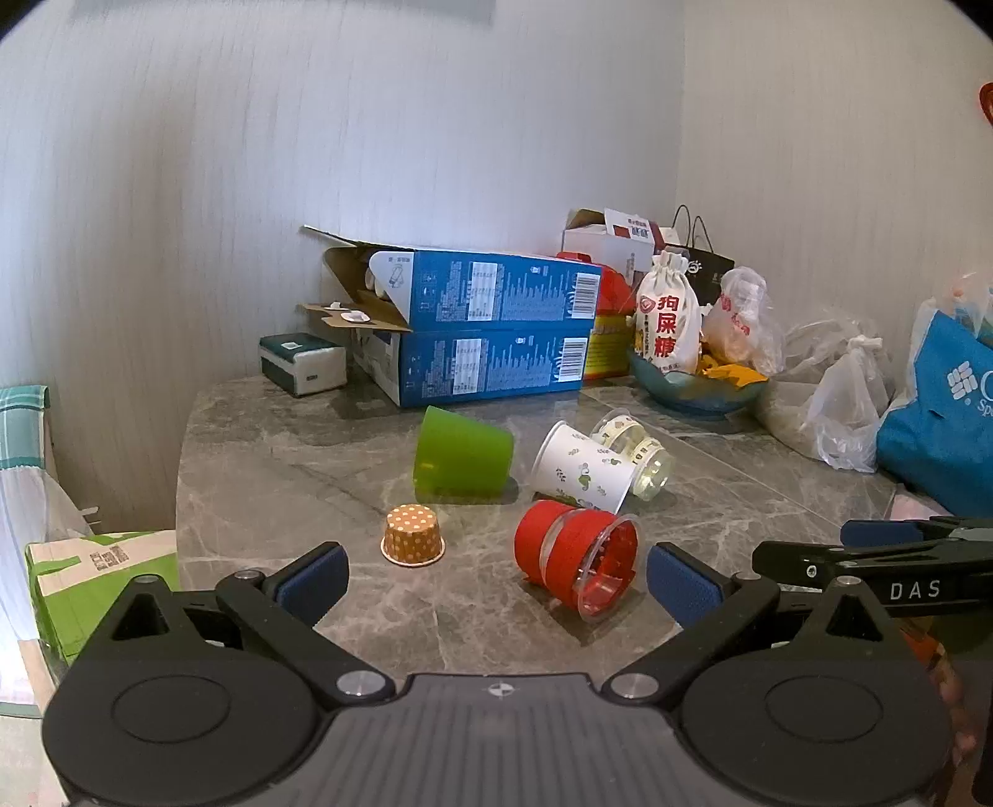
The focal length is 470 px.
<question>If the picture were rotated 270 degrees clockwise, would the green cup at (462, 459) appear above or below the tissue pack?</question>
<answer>above</answer>
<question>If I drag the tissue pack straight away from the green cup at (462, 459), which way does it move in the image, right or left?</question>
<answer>left</answer>
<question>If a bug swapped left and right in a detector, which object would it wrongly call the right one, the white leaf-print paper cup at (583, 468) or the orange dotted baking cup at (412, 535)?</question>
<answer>the orange dotted baking cup</answer>
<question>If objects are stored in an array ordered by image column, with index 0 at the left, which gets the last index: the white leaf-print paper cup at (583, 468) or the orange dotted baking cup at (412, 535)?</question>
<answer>the white leaf-print paper cup</answer>
